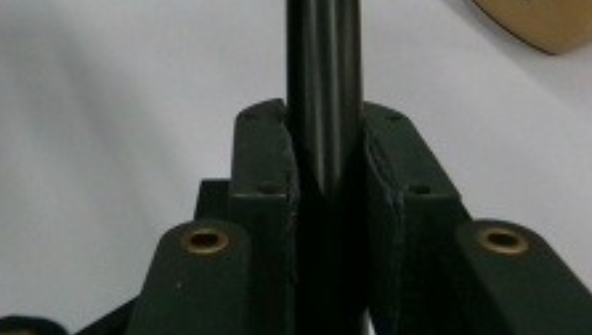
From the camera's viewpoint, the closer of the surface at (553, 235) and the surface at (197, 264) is the surface at (197, 264).
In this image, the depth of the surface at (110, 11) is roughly 10.8 in.
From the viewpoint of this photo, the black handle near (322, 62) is 3.1 in away.
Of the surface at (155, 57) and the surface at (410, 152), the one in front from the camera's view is the surface at (410, 152).
